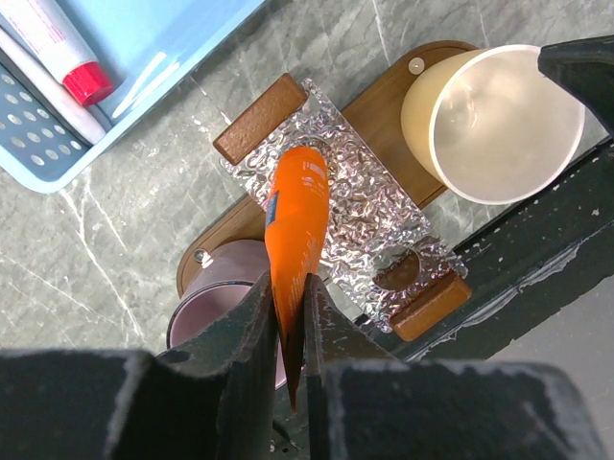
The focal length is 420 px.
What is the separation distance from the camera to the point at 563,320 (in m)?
0.404

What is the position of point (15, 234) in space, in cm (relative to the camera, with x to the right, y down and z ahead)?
(-24.6, 0.4, 35.0)

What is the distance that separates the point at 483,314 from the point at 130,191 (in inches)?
13.34

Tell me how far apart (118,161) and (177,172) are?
47mm

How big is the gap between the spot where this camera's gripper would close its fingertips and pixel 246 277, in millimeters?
111

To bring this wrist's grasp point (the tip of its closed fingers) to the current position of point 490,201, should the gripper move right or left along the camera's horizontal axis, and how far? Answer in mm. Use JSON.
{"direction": "right", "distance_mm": 104}

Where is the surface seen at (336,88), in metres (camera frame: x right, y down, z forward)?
(0.023, -0.110, 0.322)

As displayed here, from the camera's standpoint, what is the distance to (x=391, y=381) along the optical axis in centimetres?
3.3

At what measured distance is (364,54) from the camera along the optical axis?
0.314 meters

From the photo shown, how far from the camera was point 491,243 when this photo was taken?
37.3cm

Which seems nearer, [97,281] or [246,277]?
[246,277]

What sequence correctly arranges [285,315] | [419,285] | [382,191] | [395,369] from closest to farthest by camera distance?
1. [395,369]
2. [285,315]
3. [382,191]
4. [419,285]

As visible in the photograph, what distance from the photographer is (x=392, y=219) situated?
27.0 cm

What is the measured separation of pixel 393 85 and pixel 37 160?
0.243m

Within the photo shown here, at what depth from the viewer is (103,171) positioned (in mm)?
335

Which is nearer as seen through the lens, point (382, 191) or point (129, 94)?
point (382, 191)

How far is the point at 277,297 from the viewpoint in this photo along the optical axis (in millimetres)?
114

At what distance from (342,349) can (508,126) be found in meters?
0.241

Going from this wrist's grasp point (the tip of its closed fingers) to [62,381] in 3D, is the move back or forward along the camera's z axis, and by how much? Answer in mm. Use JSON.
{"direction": "back", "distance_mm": 116}

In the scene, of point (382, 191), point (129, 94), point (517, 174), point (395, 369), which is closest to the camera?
point (395, 369)

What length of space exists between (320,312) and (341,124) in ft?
0.559

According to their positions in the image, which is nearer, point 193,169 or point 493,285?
point 193,169

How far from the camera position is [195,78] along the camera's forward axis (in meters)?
0.315

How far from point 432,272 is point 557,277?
0.596 ft

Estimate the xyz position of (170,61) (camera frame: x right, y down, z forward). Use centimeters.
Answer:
(-10.1, -12.5, 30.8)

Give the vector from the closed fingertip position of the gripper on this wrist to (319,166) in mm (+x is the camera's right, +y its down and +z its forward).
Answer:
(11, -49, 50)

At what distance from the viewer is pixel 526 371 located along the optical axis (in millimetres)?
34
